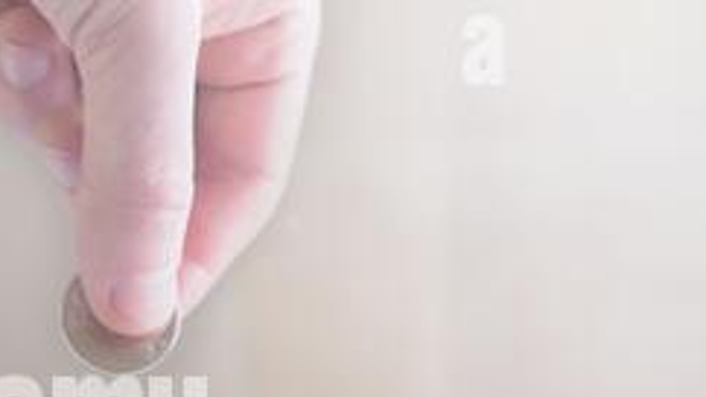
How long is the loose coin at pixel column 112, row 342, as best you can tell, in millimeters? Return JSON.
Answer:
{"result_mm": 23}
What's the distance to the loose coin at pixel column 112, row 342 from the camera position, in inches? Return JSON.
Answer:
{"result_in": 32.1}
